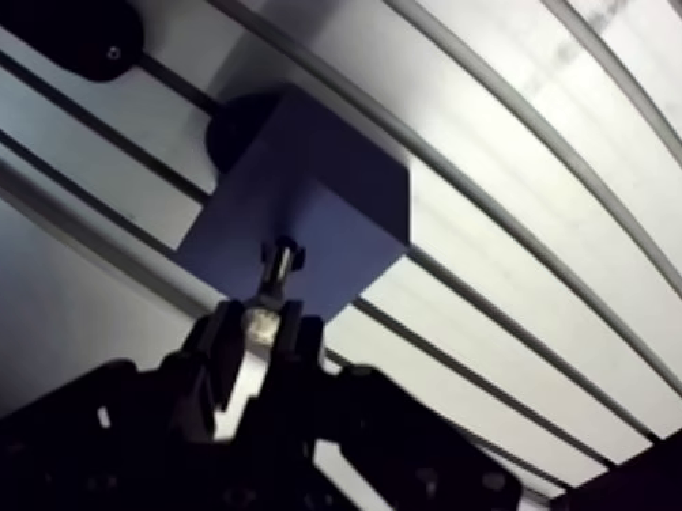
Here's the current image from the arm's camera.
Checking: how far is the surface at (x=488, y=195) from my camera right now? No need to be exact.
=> 27 cm.
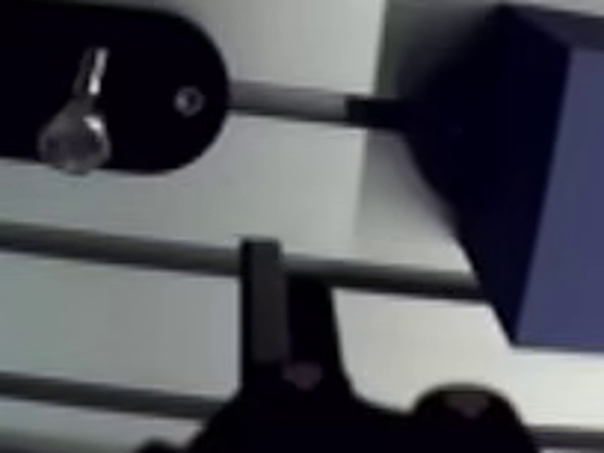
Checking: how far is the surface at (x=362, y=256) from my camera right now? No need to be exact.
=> 34 cm.
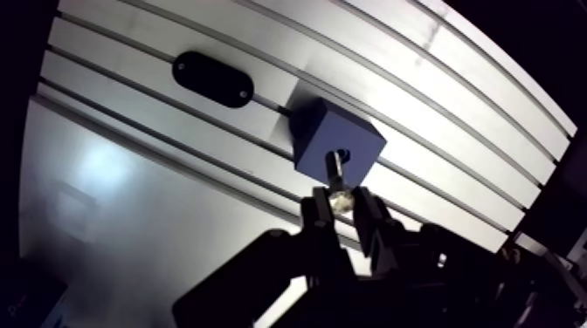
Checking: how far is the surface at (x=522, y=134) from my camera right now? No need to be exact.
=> 41 cm.
